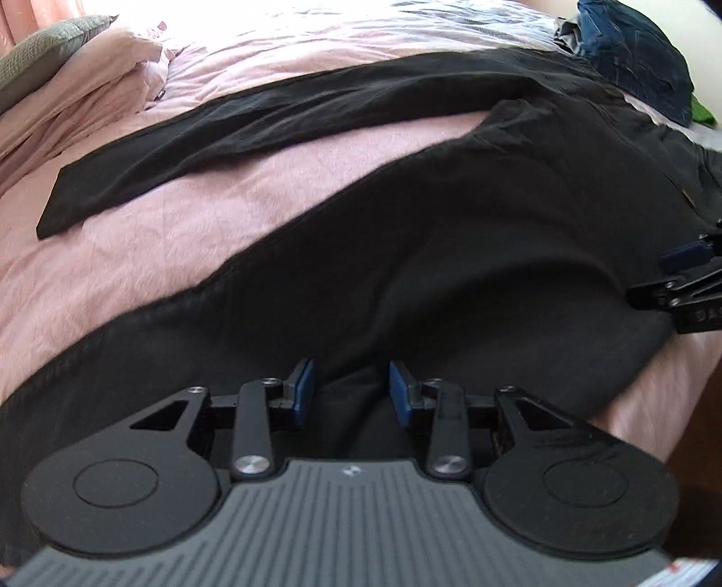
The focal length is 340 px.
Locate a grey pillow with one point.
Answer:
[40, 49]

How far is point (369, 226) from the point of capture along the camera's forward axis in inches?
7.04

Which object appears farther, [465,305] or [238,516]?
[465,305]

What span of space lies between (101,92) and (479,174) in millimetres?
659

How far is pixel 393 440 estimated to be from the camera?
0.401ft

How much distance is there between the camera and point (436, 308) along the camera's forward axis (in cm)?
15.0

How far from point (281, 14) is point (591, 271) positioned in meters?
1.103

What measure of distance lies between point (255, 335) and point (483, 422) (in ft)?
0.366

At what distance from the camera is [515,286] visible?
0.153 metres

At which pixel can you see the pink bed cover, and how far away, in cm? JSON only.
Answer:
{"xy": [225, 216], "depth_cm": 23.8}

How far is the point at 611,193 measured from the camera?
0.192m

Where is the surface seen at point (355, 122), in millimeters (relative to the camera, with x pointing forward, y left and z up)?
(289, -2, 153)

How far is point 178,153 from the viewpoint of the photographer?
310 millimetres

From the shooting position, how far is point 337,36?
1.764 ft

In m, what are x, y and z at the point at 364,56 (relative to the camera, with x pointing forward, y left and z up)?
(0.439, -0.017, 0.360)

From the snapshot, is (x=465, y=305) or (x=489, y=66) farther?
(x=489, y=66)

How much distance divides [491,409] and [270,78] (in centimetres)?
49.3

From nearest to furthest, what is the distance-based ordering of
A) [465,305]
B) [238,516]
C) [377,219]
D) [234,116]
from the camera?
[238,516] → [465,305] → [377,219] → [234,116]

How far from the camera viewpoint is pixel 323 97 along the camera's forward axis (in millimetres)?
332
